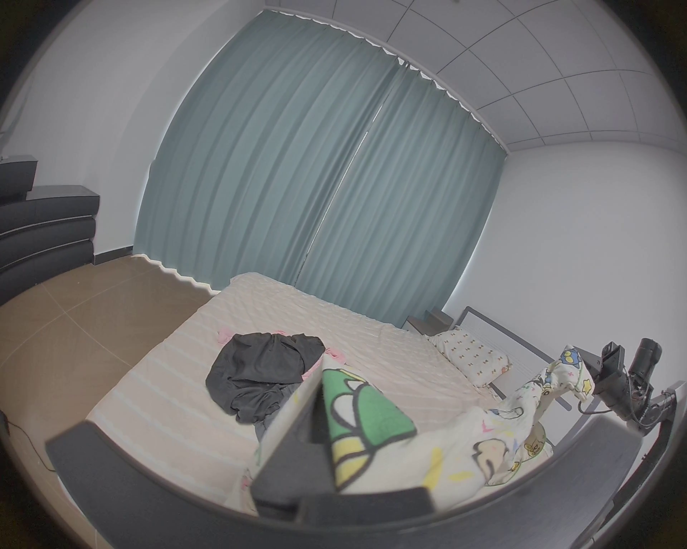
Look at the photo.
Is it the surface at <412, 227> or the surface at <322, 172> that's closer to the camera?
the surface at <322, 172>
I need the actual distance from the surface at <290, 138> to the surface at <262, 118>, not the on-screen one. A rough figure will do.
around 1 ft
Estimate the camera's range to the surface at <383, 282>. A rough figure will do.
around 6 ft
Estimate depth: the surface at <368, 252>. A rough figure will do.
around 5 ft
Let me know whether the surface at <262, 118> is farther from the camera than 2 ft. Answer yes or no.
yes
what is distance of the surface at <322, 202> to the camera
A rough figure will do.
around 5 ft
